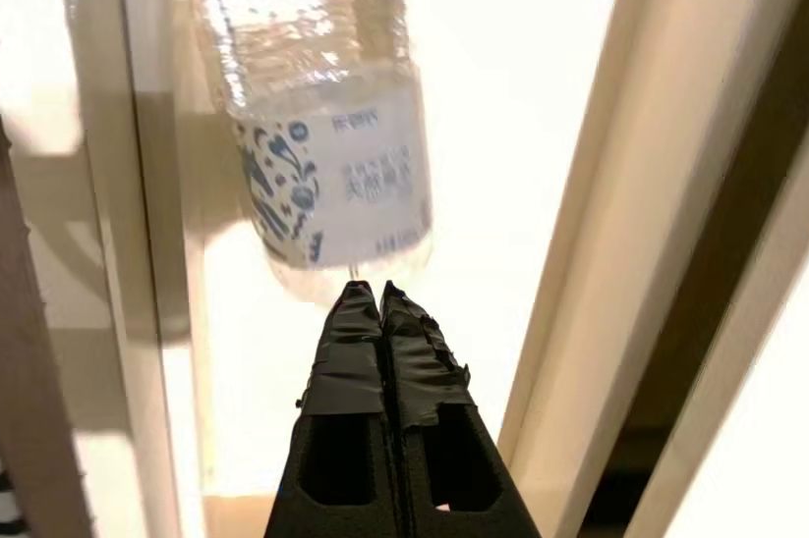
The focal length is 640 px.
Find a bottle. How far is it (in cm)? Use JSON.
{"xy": [347, 210], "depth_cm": 21.2}
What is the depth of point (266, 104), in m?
0.199
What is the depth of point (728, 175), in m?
0.221
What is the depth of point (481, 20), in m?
0.236
